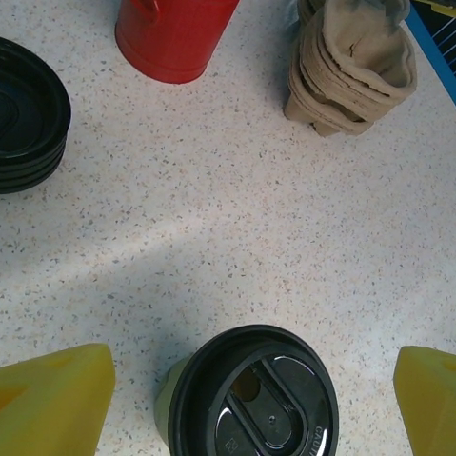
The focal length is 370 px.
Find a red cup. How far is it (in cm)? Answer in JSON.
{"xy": [168, 38], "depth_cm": 30.0}
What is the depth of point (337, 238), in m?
0.38
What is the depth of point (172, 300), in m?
0.29
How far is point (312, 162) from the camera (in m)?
0.40
